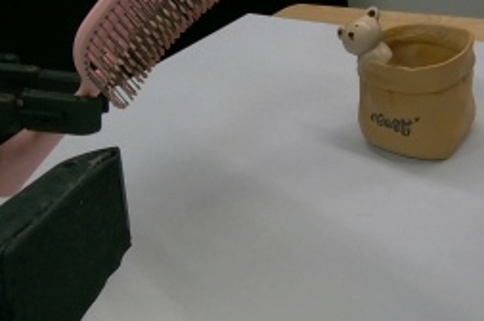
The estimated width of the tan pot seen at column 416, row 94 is 7 cm.
